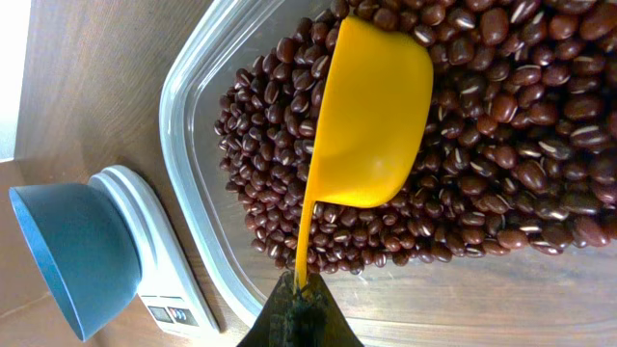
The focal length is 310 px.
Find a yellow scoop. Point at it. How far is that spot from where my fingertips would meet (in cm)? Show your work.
Where the fingertips would meet: pixel (305, 287), depth ≈ 9.5 cm
Yellow scoop: pixel (376, 104), depth ≈ 8.4 cm
Forward = object depth - fingertip depth = 8.4 - 9.5 = -1.1 cm
Right of the fingertips ≈ 1.9 cm
Down from the fingertips ≈ -5.3 cm
Straight-line distance = √(forward² + right² + down²) = √((-1.1)² + 1.9² + (-5.3)²) = 5.7 cm
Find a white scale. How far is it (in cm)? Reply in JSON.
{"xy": [168, 289], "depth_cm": 34.0}
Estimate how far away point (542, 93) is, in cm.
7.9
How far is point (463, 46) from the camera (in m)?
0.085
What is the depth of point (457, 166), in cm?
9.8
